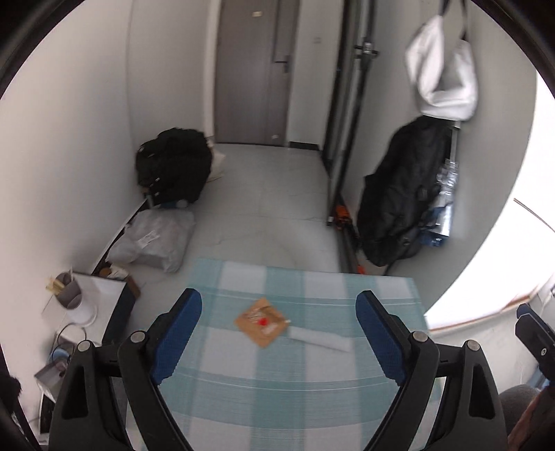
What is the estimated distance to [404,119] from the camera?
601mm

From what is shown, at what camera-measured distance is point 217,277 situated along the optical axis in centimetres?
36.7

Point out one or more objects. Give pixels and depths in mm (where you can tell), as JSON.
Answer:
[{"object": "grey plastic bag", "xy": [154, 239], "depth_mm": 826}, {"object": "grey cup", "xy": [67, 289]}, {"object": "white wrapper", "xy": [321, 338], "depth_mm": 288}, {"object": "orange-brown snack wrapper", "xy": [262, 322], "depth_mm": 307}, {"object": "black bag", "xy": [173, 165], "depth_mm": 916}, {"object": "white bag", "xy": [442, 76]}]

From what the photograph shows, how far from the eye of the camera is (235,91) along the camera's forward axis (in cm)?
190.5

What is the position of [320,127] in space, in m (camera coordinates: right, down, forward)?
(0.496, -1.238, 2.165)

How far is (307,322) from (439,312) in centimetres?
49.9

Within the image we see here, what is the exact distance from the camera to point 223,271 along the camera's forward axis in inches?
14.82

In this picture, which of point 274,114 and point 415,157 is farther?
point 274,114

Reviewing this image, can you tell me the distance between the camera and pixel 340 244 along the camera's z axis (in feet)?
3.622

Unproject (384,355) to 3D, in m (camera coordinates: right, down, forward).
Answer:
(0.044, 0.049, 0.071)

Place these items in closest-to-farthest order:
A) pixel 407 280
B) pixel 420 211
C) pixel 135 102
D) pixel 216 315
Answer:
pixel 216 315
pixel 407 280
pixel 420 211
pixel 135 102

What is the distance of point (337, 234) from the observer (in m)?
1.167

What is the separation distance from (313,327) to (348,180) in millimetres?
1103

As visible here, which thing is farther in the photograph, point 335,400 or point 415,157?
point 415,157

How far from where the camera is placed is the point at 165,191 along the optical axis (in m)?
0.929

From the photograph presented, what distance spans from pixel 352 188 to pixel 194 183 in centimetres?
87.3

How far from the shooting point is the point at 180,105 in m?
1.392

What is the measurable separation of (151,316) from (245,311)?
1.987ft
